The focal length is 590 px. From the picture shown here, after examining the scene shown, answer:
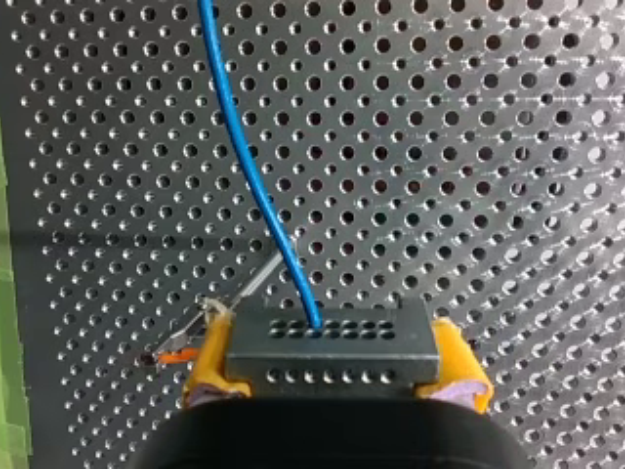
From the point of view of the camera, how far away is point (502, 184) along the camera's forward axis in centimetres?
34.0

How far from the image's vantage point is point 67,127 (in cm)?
38.6

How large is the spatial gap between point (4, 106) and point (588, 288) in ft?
1.260

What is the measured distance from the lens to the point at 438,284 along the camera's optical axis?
36.6 centimetres

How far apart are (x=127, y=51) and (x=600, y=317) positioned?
0.327 m

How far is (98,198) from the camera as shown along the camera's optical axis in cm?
39.5

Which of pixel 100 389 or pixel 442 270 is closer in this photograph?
pixel 442 270

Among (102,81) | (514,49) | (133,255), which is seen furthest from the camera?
(133,255)

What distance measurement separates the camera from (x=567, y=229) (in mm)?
339

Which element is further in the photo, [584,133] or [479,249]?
[479,249]

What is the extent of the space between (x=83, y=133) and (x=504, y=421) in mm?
330

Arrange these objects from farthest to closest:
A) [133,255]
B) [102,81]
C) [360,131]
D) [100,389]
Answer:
[100,389] > [133,255] > [102,81] > [360,131]

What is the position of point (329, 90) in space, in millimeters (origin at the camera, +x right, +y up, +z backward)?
(10, 84, -347)

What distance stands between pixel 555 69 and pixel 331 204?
0.147m

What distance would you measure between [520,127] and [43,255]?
0.323 meters

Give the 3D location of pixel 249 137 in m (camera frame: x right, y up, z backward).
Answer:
(-0.039, 0.059, -0.364)

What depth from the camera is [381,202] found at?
1.172 ft

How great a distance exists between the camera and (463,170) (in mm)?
348

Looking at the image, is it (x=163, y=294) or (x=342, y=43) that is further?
(x=163, y=294)

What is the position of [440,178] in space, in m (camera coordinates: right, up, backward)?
(0.076, 0.033, -0.347)

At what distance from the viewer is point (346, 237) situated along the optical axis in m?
0.367

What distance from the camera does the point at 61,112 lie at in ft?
1.259

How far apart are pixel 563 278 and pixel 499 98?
113mm
